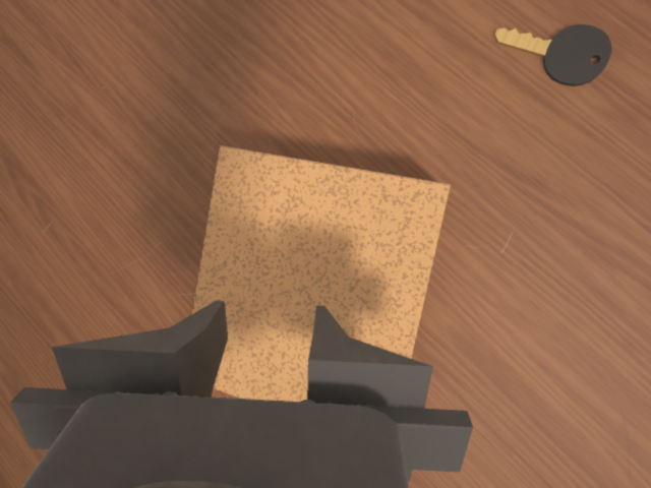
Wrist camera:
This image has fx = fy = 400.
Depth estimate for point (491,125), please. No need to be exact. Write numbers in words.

One hundred ninety-nine millimetres.

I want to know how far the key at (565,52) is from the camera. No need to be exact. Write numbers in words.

One hundred eighty-six millimetres.

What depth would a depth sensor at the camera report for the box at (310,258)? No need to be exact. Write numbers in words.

One hundred eighty-three millimetres.

